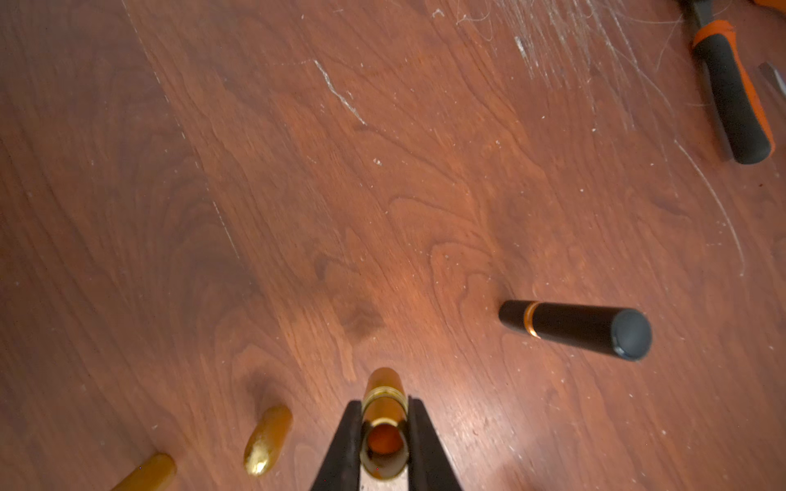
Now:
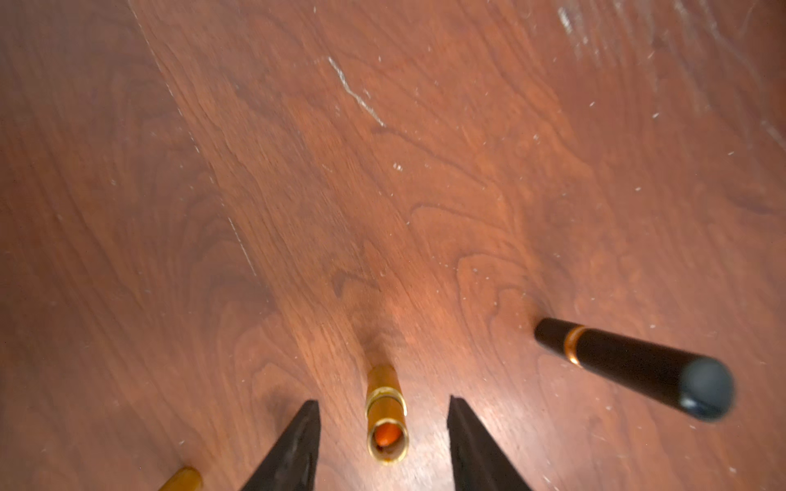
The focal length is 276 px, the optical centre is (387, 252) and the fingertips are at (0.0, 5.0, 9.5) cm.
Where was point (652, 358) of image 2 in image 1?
[589, 317]
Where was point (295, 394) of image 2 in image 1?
[276, 374]
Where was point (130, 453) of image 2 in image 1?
[96, 441]
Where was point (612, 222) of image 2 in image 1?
[561, 217]
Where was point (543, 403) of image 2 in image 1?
[507, 377]
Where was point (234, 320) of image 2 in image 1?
[215, 301]
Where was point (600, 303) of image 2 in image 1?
[554, 287]
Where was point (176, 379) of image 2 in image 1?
[152, 361]
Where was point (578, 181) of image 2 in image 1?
[533, 181]
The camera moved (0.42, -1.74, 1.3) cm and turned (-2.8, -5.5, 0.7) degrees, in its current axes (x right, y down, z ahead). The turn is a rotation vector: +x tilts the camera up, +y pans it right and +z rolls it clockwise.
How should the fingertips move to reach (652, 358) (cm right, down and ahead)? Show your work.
In image 1: (589, 317)
Lens distortion: small
Corrected for the turn = (589, 317) rotated by (2.8, 5.5, -0.7) degrees = (631, 305)
Parallax in y = 305 - 358 = -53 px
Pixels from centre = 305 - 252 = 53 px
Depth = (focal length * move down - pixels from centre * move ahead) / parallax = (276 * (-1.74) - 53 * 1.3) / (-53) = (-480.24 - 68.9) / (-53) = -549.14 / (-53) = 10.4 cm
Right of the camera ~ 10.1 cm
Down from the camera ~ 3.7 cm
From the fingertips = (right, down, depth) - fingertips = (10.1, 3.7, 10.4) - (0.0, 5.0, 9.5) = (10.1, -1.3, 0.9) cm
Between the fingers? no
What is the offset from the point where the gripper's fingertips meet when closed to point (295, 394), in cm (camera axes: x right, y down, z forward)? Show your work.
In image 1: (276, 374)
Lens distortion: small
Corrected for the turn = (276, 374) rotated by (2.8, 5.5, -0.7) degrees = (309, 356)
Parallax in y = 356 - 394 = -38 px
Pixels from centre = 356 - 252 = 104 px
Depth = (focal length * move down - pixels from centre * move ahead) / parallax = (276 * (-1.74) - 104 * 1.3) / (-38) = (-480.24 - 135.2) / (-38) = -615.44 / (-38) = 16.2 cm
Right of the camera ~ -5.4 cm
Down from the camera ~ 7.8 cm
From the fingertips = (right, down, depth) - fingertips = (-5.4, 7.8, 16.2) - (0.0, 5.0, 9.5) = (-5.4, 2.8, 6.7) cm
Between the fingers? no
